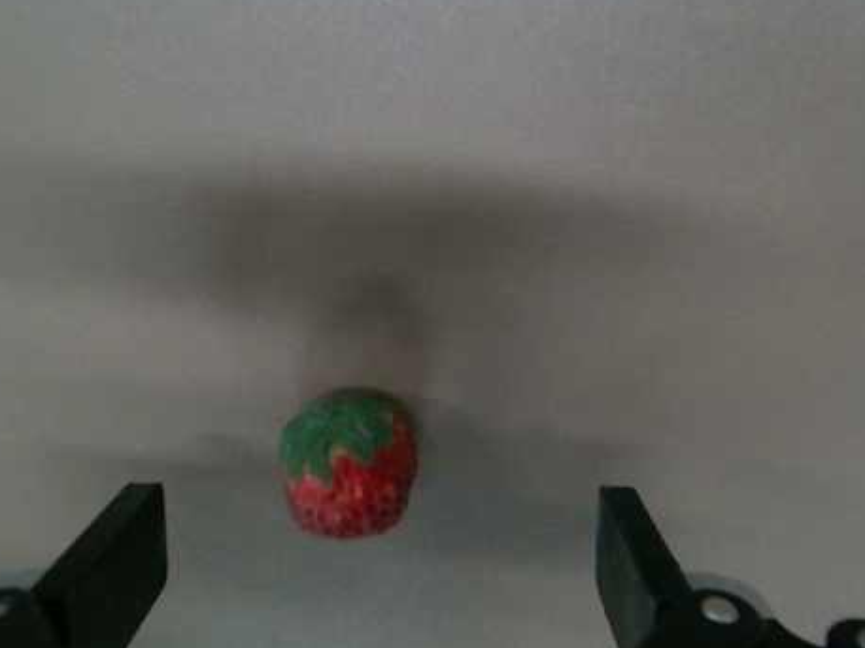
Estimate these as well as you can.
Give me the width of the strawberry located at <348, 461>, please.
3.0 cm
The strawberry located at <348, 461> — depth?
15.7 cm
